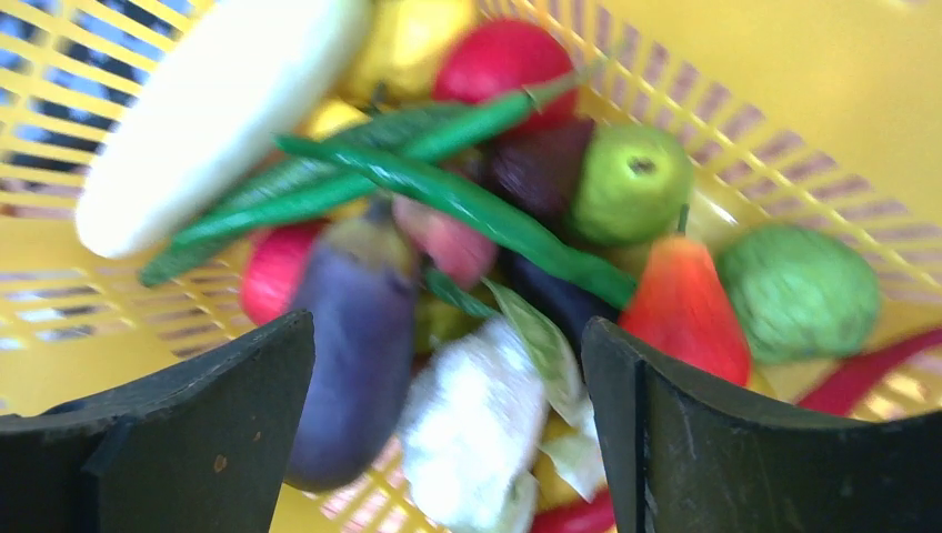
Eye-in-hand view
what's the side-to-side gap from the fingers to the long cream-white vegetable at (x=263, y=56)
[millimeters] Left 93 mm
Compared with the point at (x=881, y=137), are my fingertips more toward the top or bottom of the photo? Bottom
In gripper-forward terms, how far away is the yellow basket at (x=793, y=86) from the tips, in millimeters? 76 mm
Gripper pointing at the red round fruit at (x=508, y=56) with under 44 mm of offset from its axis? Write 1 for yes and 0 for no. 1
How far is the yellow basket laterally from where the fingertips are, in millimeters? Right 123 mm
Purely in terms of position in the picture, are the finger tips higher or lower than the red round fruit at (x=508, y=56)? Lower
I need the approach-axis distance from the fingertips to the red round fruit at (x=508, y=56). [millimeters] 156 mm
